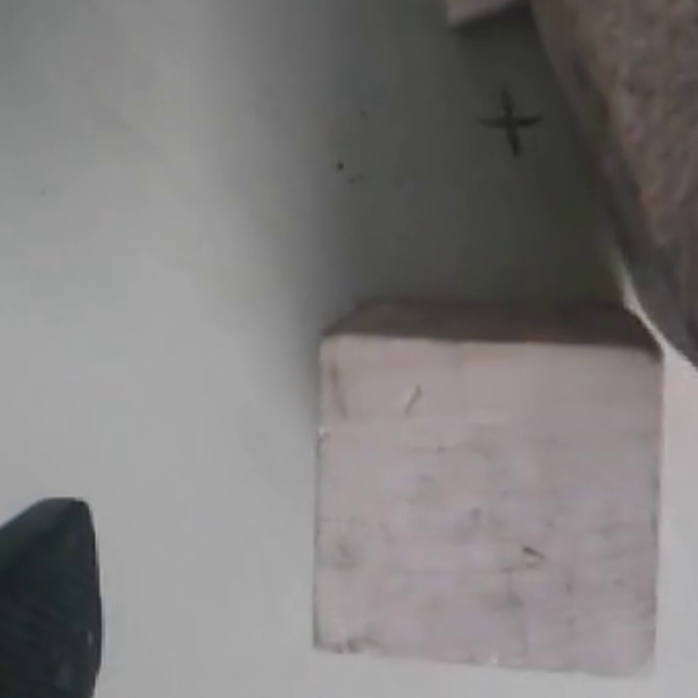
You're trying to reach the small pen cross located at column 508, row 119. Move left or right? Answer in a sentence. Relative to the end effector, the small pen cross located at column 508, row 119 falls on the right.
Shift the hand to face the smallest cube located at column 489, row 485: how much over and up or down in millimeters? A rough figure will do. Answer in a sentence. In the wrist camera view, aligning the jaws with the smallest cube located at column 489, row 485 takes a move of 6 millimetres to the right and 11 millimetres up.
How far is it, along the gripper's heading, from the fingertips to the small pen cross located at column 508, row 119 in millimeters? A rough figure will do. Answer in a sentence. The axial distance from the jaws to the small pen cross located at column 508, row 119 is 52 millimetres.
Work out how far the smallest cube located at column 489, row 485 is from the camera's viewpoint. (Unit: millimeters) A rough figure will do. Answer in a sentence. The distance between the lens and the smallest cube located at column 489, row 485 is 119 millimetres.
